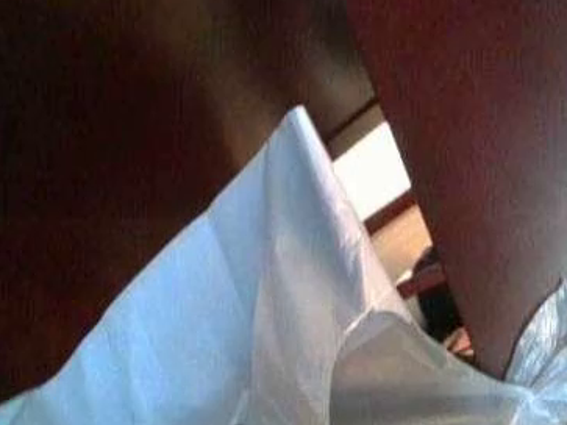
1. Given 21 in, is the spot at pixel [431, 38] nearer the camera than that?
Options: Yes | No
Yes
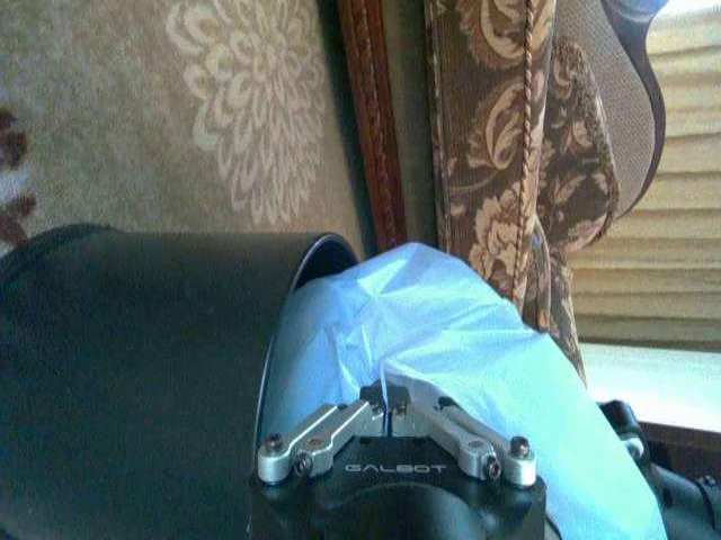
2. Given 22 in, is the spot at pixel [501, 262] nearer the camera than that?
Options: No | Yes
No
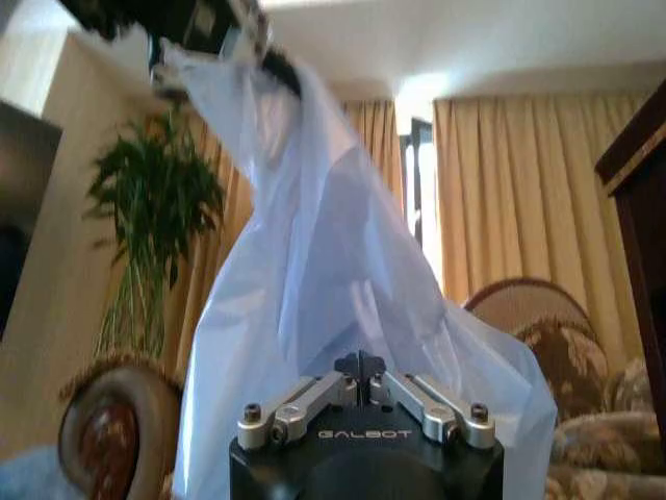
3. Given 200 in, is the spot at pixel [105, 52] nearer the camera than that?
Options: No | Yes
Yes
